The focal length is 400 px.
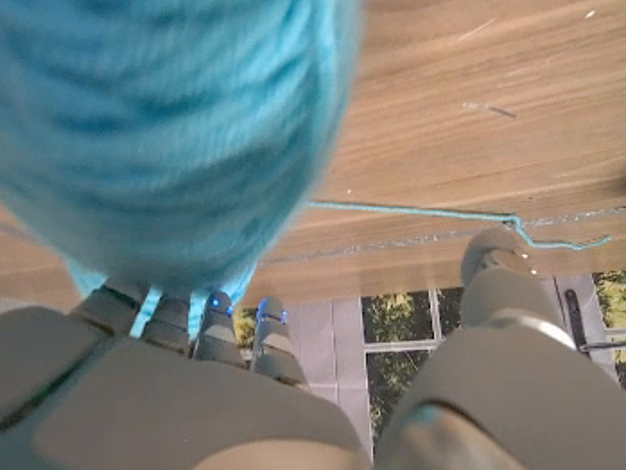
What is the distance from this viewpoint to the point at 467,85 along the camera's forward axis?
167mm

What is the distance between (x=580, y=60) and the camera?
16.0cm

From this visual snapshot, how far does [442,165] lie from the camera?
22.8 cm

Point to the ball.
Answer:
[122, 94]

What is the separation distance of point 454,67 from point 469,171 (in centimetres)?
9.2

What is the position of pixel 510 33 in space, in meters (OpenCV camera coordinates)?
(0.065, -0.061, 0.144)

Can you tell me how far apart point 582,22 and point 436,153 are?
0.261ft

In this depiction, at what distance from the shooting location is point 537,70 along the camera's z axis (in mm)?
163

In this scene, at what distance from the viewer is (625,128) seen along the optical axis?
211 millimetres

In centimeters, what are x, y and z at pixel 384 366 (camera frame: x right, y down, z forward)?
(11.3, 19.8, 64.1)

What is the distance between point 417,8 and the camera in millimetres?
131

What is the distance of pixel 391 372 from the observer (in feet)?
2.084

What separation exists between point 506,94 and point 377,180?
7.7cm

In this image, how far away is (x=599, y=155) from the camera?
9.25 inches
